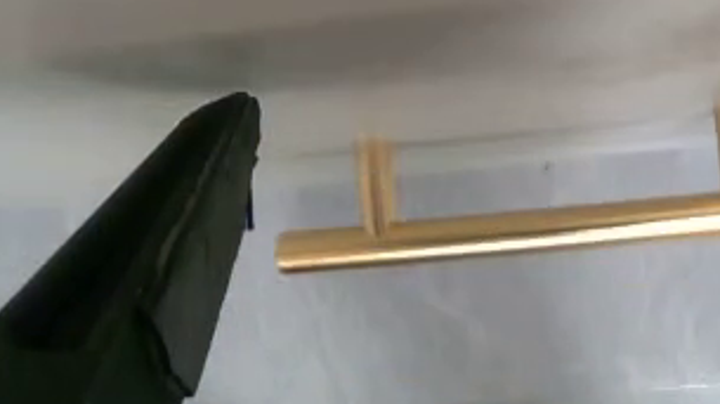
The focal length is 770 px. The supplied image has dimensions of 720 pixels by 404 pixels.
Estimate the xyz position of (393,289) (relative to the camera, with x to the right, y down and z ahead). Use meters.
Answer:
(0.031, 0.075, 0.679)

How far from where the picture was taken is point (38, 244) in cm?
75.5

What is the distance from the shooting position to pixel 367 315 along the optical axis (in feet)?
2.25

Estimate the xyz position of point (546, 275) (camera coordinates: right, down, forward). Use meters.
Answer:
(0.157, 0.062, 0.642)

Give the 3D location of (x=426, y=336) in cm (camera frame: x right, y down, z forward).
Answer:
(5.8, 11.5, 67.1)

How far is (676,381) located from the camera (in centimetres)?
61.7

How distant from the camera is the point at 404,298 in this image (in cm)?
67.7

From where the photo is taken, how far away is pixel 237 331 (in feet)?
2.34

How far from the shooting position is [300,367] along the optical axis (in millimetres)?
700

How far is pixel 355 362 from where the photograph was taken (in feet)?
2.26

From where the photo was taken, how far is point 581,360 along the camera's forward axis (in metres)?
0.64

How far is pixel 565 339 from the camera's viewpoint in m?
0.64
